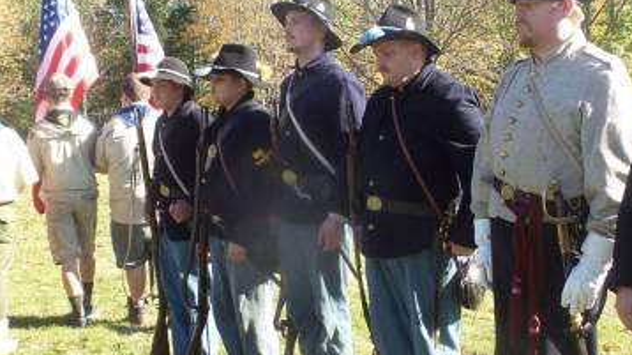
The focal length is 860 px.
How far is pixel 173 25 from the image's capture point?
45.4m

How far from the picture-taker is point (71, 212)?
8.22 metres

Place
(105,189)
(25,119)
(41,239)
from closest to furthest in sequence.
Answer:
(41,239), (105,189), (25,119)

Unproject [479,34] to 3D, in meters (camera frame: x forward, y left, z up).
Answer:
(21.73, -4.10, 3.58)

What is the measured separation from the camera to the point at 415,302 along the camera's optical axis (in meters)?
4.71

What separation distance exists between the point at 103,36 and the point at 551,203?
157 feet

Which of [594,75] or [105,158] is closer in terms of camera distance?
[594,75]

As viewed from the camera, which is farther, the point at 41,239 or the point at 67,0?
the point at 41,239

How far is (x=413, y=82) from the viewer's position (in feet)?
15.2

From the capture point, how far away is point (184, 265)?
6535 mm

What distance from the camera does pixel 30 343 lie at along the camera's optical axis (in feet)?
25.3

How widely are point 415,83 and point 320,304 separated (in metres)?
1.64

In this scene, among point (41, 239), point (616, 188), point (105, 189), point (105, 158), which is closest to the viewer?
point (616, 188)

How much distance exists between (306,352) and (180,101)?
221 cm

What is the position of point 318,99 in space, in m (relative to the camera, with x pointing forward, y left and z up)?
(5.24, -0.02, 0.47)

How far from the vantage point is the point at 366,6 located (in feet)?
61.7

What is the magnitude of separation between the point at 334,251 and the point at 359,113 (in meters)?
0.90

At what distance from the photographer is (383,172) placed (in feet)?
15.4

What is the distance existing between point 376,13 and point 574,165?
15.4 metres

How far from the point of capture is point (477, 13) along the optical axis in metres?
19.2

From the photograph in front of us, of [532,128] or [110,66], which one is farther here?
[110,66]

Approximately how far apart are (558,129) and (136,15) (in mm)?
5154

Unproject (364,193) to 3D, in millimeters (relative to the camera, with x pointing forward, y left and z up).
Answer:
(4834, -273, -90)
